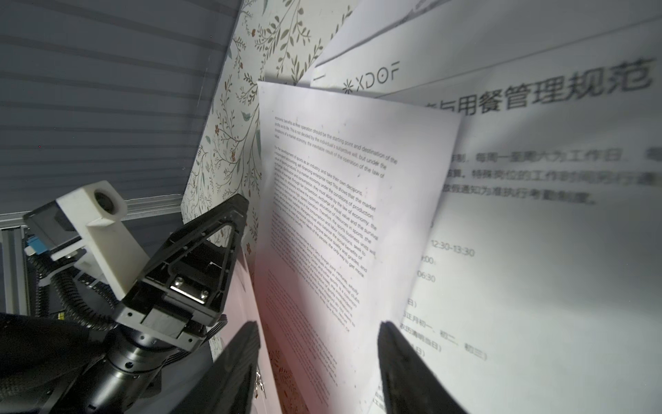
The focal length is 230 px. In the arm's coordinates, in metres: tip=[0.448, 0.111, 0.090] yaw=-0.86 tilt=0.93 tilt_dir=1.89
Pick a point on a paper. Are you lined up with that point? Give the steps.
Paper: pixel (357, 156)
Spot straight below the gripper: (414, 277)
Offset right in the picture ≈ -0.045 m
Offset up in the picture ≈ 0.069 m
Picture right, in the arm's axes = (cos(yaw), sin(yaw)) = (cos(-0.86), sin(-0.86)) = (0.652, -0.758)
Picture up, in the arm's axes = (-sin(yaw), cos(yaw)) = (0.758, 0.652)
Move = offset right * picture right + offset up * picture up = -0.045 * (0.652, -0.758) + 0.069 * (0.758, 0.652) = (0.023, 0.079) m
New position = tip + move = (0.448, 0.111) + (0.023, 0.079) = (0.471, 0.190) m
Length of the move = sqrt(0.023^2 + 0.079^2) = 0.082 m
Lined up (within 0.02 m)? 0.082 >= 0.02, so no
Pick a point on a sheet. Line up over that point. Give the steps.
Sheet: pixel (472, 35)
Spot straight below the gripper: (414, 277)
Offset right in the picture ≈ 0.022 m
Offset up in the picture ≈ 0.117 m
Picture right, in the arm's axes = (cos(yaw), sin(yaw)) = (cos(-0.86), sin(-0.86)) = (0.652, -0.758)
Picture up, in the arm's axes = (-sin(yaw), cos(yaw)) = (0.758, 0.652)
Move = offset right * picture right + offset up * picture up = 0.022 * (0.652, -0.758) + 0.117 * (0.758, 0.652) = (0.103, 0.060) m
New position = tip + move = (0.448, 0.111) + (0.103, 0.060) = (0.551, 0.171) m
Length of the move = sqrt(0.103^2 + 0.060^2) = 0.119 m
Already lined up (within 0.02 m)? 0.119 >= 0.02, so no
